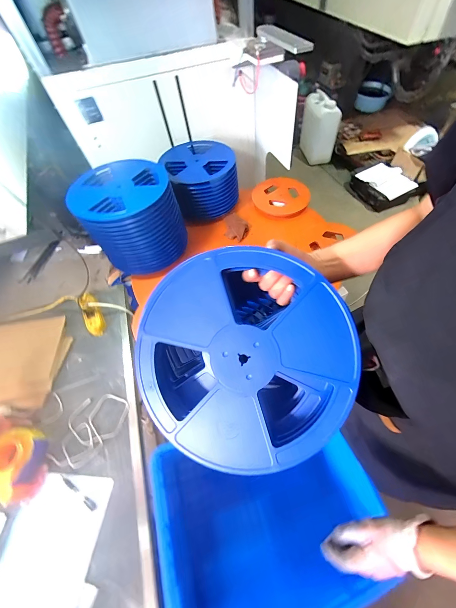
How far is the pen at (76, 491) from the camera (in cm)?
68.3
